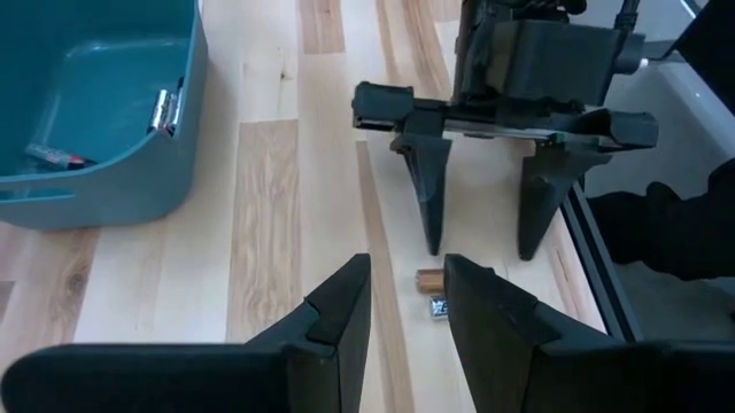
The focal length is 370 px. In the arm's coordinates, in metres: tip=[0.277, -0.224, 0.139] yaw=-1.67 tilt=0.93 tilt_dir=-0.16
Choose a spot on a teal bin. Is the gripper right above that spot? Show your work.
Teal bin: at (98, 53)
Where the gripper would land: (371, 363)
Gap right in the image ≈ -0.238 m
Gap up in the image ≈ 0.243 m
Image right, in the arm's axes = (cos(yaw), sin(yaw)) = (cos(-1.67), sin(-1.67)) = (-0.099, -0.995)
Image up, in the arm's axes = (-sin(yaw), cos(yaw)) = (0.995, -0.099)
Move = gap right × image right + gap up × image up = -0.238 × (-0.099, -0.995) + 0.243 × (0.995, -0.099) = (0.265, 0.213) m
New position = tip + move = (0.277, -0.224) + (0.265, 0.213) = (0.542, -0.011) m
Length of the move = √(0.265² + 0.213²) = 0.340 m
Lined up (within 0.02 m)? 0.340 ≥ 0.02, so no
